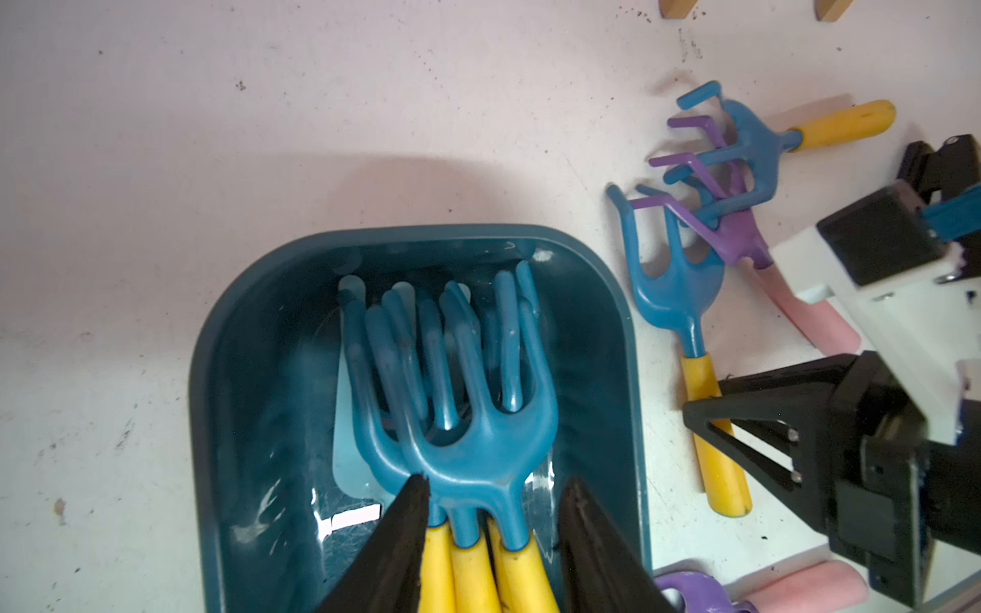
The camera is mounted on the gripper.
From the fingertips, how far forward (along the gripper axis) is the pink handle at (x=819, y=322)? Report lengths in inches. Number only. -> 6.2
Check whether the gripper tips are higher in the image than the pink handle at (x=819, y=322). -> no
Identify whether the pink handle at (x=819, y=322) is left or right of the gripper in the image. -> right
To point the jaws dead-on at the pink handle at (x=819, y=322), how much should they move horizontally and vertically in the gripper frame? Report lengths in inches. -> right 9.5 and down 1.5
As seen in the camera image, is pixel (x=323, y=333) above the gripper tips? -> yes
